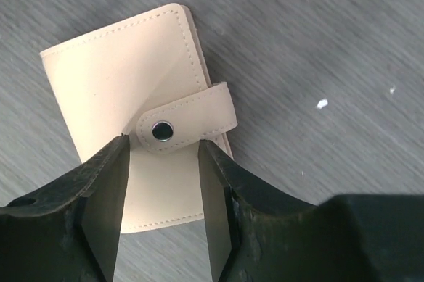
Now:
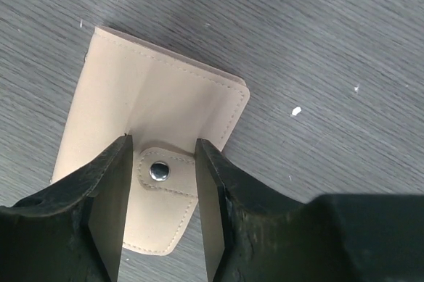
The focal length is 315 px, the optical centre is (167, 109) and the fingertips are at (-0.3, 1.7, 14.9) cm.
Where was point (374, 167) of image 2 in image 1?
[395, 179]
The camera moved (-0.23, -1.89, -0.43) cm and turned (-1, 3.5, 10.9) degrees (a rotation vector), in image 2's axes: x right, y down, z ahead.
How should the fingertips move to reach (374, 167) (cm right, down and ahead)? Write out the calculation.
Match in image 1: (395, 179)
Lens distortion: small
Corrected for the turn = (395, 179) rotated by (1, -3.5, -10.9) degrees = (375, 130)
Shift in y = 130 − 167 = -37 px
Pixels from centre = 130 − 109 = 21 px
Depth = (focal length × move down − pixels from centre × move ahead) ÷ shift = (315 × (-1.89) − 21 × (-0.43)) ÷ (-37) = (-595.35 − (-9.03)) ÷ (-37) = -586.32 ÷ (-37) = 15.8 cm
Right of the camera = (x − centre x) × depth ÷ focal length = (374 − 167) × 15.8 ÷ 315 = 10.4 cm
Down from the camera = (y − centre y) × depth ÷ focal length = (167 − 109) × 15.8 ÷ 315 = 2.9 cm
Offset = (right, down, depth) − fingertips = (10.4, 2.9, 15.8) − (-0.3, 1.7, 14.9) = (10.7, 1.2, 0.9) cm
If I closed now, would that point be between the fingertips? no
